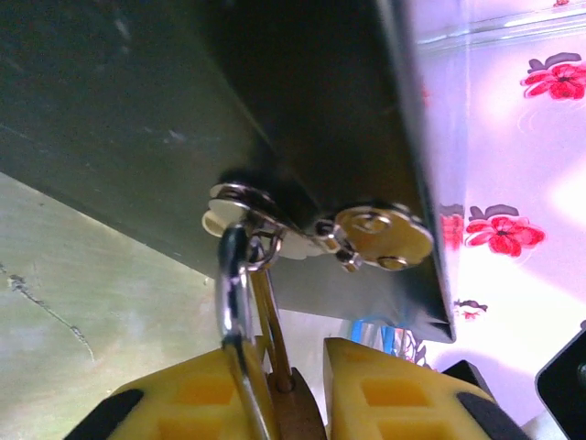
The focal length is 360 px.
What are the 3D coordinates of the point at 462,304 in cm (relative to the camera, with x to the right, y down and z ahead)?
(28.4, 14.2, 59.8)

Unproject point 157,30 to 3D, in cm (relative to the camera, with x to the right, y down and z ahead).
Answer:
(-1.4, -1.9, 3.6)

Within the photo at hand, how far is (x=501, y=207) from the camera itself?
60.2cm

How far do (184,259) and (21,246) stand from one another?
0.153 feet

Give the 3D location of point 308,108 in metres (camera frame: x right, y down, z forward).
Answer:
(0.002, -0.013, 0.041)

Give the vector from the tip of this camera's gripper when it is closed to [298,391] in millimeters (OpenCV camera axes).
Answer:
(0, 9, -15)

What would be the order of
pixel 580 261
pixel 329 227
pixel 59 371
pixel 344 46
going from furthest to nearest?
1. pixel 580 261
2. pixel 59 371
3. pixel 329 227
4. pixel 344 46

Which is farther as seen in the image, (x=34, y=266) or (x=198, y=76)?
(x=34, y=266)

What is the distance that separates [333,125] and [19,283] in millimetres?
79

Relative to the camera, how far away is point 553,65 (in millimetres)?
607

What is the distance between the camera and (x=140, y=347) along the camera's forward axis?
110 mm

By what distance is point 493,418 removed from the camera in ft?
0.183

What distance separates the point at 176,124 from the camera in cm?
4.9

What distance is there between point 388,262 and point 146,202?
0.052 meters

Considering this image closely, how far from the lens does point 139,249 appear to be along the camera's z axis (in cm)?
10.8

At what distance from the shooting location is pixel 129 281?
105 millimetres

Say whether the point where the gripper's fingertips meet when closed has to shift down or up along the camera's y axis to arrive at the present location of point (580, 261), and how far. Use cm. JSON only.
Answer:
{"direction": "down", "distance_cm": 3.4}

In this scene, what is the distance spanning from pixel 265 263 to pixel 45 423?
71mm

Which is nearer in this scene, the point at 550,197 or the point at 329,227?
the point at 329,227

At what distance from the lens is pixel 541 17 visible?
60.7 centimetres

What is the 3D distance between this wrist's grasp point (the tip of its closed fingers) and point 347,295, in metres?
0.028

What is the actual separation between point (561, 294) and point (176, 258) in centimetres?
62.6

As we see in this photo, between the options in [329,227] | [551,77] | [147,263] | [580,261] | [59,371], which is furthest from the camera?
[551,77]

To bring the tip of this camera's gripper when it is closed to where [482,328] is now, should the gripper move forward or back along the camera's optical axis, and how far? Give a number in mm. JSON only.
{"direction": "forward", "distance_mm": 484}

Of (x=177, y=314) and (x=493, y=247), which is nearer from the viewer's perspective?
(x=177, y=314)

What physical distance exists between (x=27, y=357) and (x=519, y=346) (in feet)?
2.130

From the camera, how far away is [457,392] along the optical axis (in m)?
0.063
